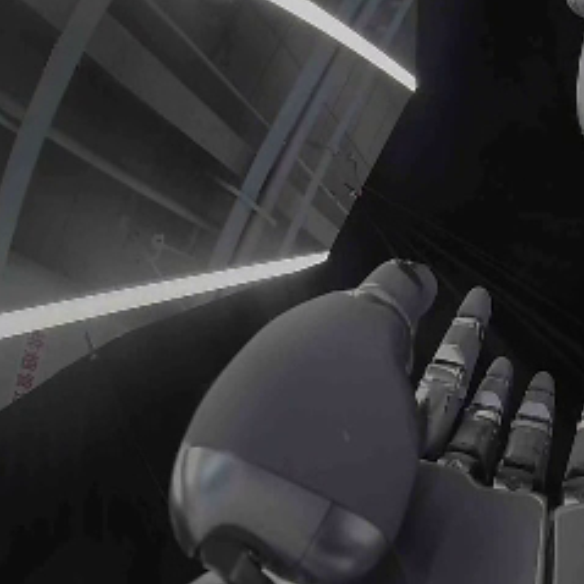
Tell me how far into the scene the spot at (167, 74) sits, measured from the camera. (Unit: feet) Around 6.6 ft
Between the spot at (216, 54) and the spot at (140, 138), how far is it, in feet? Around 2.4 ft
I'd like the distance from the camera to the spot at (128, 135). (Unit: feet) Around 6.8 ft
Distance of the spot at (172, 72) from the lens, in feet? Around 6.8 ft
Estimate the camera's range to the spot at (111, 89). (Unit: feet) Around 6.2 ft
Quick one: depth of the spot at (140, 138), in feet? Around 6.9 ft
